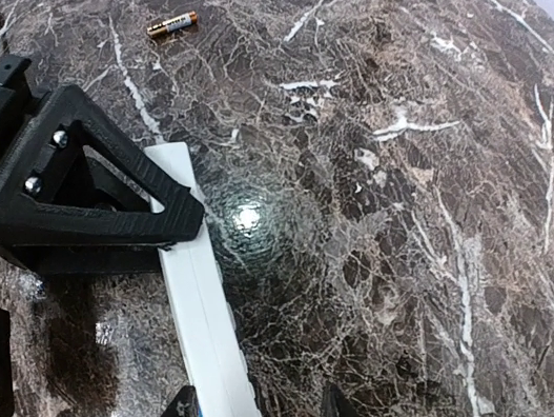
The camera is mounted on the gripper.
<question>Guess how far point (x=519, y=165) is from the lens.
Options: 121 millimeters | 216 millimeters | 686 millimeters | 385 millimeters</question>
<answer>216 millimeters</answer>
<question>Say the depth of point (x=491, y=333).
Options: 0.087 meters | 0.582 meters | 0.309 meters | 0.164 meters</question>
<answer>0.164 meters</answer>
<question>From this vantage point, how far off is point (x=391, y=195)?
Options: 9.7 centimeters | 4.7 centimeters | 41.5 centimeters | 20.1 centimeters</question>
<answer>20.1 centimeters</answer>
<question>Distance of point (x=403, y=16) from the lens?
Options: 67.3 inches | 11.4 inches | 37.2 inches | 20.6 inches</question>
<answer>11.4 inches</answer>
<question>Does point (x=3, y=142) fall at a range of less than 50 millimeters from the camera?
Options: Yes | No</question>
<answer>No</answer>
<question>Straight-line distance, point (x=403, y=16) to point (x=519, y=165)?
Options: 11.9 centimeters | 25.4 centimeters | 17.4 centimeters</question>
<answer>17.4 centimeters</answer>
